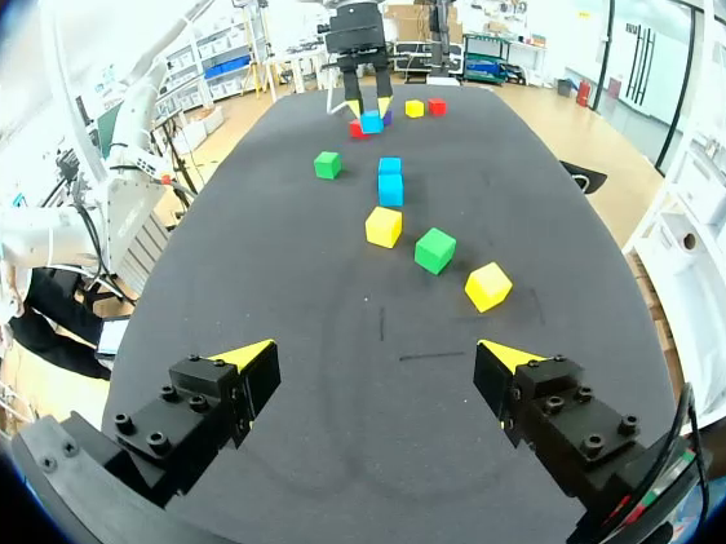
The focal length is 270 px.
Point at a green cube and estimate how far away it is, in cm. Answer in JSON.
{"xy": [437, 246], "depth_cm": 26.7}
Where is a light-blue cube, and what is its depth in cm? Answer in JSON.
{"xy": [392, 184], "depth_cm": 33.7}
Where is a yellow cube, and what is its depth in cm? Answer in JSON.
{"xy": [488, 284], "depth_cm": 23.4}
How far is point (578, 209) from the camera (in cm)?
34.4
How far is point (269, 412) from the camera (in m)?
0.188
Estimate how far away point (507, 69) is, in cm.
345.6
